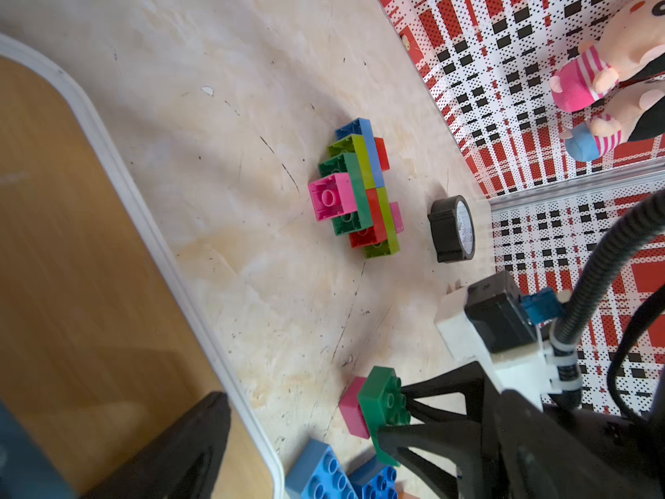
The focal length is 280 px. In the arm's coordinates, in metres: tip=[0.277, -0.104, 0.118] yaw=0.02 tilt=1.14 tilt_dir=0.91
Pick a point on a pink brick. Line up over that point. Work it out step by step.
Pink brick: at (352, 413)
Where the gripper would land: (204, 382)
Error right in the picture ~ 0.118 m
Error up in the picture ~ -0.032 m
Picture right, in the arm's axes = (cos(yaw), sin(yaw)) = (cos(0.02), sin(0.02)) = (1.000, 0.020)
Picture up, in the arm's axes = (-sin(yaw), cos(yaw)) = (-0.020, 1.000)
Move = error right * picture right + error up * picture up = 0.118 * (1.000, 0.020) + (-0.032) * (-0.020, 1.000) = (0.119, -0.030) m
Goal = tip + move = (0.277, -0.104) + (0.119, -0.030) = (0.396, -0.134) m
Length of the move = sqrt(0.119**2 + (-0.030)**2) = 0.123 m
Lined up before the move (within 0.02 m)? 0.123 >= 0.02, so no
